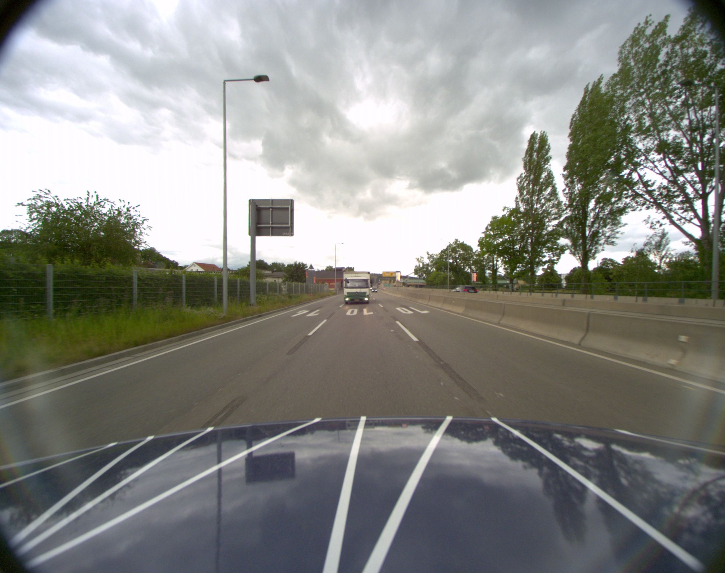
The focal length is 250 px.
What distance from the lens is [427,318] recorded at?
477 inches

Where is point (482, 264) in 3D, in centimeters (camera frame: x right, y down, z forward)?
(2159, -456, 4655)

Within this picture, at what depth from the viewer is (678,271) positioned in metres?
22.2

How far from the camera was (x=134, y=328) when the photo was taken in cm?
742

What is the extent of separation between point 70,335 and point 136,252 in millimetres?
31911

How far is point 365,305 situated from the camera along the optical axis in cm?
2245

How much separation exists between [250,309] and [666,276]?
3452cm

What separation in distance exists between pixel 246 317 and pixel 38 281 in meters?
6.73

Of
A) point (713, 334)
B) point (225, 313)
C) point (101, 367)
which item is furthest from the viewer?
point (225, 313)

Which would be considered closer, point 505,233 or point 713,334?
point 713,334

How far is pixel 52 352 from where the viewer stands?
555cm

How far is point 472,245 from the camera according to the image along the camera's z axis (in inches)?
2320

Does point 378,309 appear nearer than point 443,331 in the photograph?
No

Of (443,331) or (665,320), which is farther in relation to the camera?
(443,331)

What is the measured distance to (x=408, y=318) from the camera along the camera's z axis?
41.2ft

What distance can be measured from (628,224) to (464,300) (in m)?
21.9

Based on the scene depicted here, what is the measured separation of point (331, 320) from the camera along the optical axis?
12707 mm

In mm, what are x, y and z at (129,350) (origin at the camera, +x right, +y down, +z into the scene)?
(-5874, 1540, 6380)

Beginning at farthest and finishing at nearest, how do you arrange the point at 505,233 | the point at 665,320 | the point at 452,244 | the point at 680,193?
the point at 452,244, the point at 505,233, the point at 680,193, the point at 665,320

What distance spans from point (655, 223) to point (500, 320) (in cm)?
2106

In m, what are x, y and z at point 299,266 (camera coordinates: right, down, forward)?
(-14.58, -5.20, 58.00)

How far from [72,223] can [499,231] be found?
47.6 m

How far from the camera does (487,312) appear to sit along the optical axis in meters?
10.8
